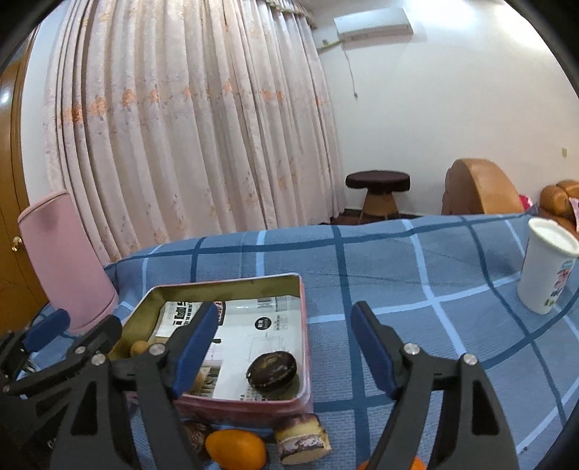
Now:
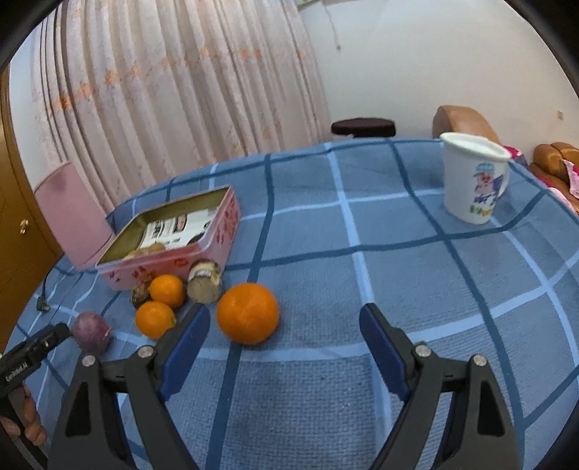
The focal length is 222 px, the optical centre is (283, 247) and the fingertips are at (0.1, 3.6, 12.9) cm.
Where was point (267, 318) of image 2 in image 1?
out of view
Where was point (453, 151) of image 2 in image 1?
[543, 247]
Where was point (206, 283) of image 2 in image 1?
[315, 452]
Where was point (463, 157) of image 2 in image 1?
[552, 254]
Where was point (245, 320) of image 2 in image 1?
out of view
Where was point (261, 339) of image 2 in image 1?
out of view
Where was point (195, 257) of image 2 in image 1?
[288, 413]
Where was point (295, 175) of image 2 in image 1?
[376, 262]
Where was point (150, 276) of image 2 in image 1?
[195, 413]
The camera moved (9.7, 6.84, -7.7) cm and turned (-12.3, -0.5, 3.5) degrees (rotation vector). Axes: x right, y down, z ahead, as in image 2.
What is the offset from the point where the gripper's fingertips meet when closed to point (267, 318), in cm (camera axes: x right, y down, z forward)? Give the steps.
Match in image 1: out of view, so can't triangulate
Depth by eye ≈ 14.6 cm
Right of the camera = (x - centre x) × depth / focal length = (267 - 283) × 14.6 / 222 = -1.1 cm
Down from the camera = (y - centre y) × depth / focal length = (318 - 247) × 14.6 / 222 = 4.7 cm
Offset = (right, down, depth) - fingertips = (-1.1, 4.7, 14.6) - (0.1, 3.6, 12.9) = (-1.2, 1.1, 1.7) cm
Is that point where the fingertips would close? maybe
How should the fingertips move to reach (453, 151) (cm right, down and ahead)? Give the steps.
Match in image 1: (543, 247)
Lens distortion: too large to triangulate
Depth by eye ≈ 17.7 cm
Right of the camera ≈ 19.1 cm
Down from the camera ≈ -10.8 cm
Offset = (right, down, depth) - fingertips = (19.1, -10.8, 17.7) - (0.1, 3.6, 12.9) = (19.0, -14.4, 4.8) cm
Is that point where the fingertips would close? no
